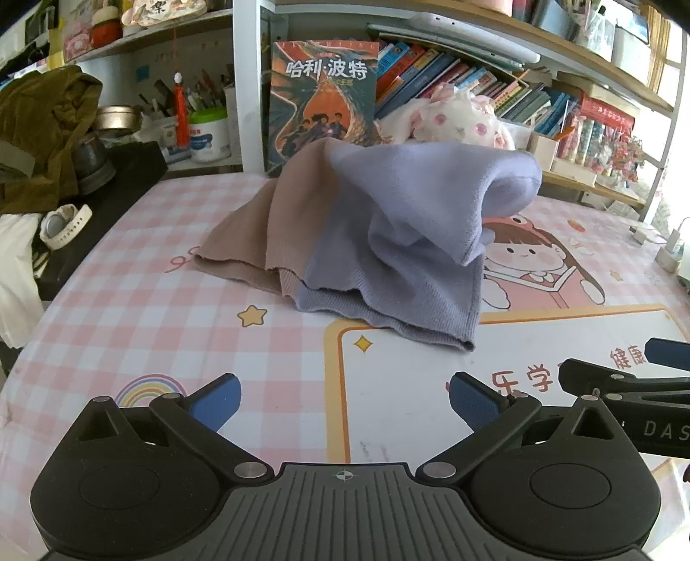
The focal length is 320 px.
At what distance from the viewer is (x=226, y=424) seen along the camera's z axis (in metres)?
0.195

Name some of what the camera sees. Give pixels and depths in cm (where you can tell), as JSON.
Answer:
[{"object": "olive jacket", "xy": [39, 130]}, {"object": "watch", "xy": [65, 225]}, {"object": "lilac knit garment", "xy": [400, 242], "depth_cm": 28.5}, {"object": "beige-pink knit garment", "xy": [263, 233], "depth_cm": 32.7}]

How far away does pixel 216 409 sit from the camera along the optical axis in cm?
11.3

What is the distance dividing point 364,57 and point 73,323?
0.510 meters

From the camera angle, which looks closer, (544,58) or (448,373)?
(448,373)

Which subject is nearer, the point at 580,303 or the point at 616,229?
the point at 580,303

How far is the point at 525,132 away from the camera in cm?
51.4

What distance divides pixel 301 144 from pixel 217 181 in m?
0.157

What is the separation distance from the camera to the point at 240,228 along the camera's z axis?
33.7 cm

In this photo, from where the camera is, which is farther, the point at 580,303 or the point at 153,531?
the point at 580,303

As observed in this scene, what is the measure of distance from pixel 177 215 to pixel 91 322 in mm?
206

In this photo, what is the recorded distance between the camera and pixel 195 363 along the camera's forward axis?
22.9cm

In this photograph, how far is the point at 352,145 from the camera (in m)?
0.316

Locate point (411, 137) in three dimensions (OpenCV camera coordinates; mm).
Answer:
(102, -249, 451)

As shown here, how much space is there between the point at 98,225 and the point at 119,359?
0.828 ft

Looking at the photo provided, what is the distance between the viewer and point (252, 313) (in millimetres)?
271

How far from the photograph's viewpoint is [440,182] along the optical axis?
23.6 cm

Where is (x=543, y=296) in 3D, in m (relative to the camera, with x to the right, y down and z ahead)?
(0.218, -0.002, 0.308)
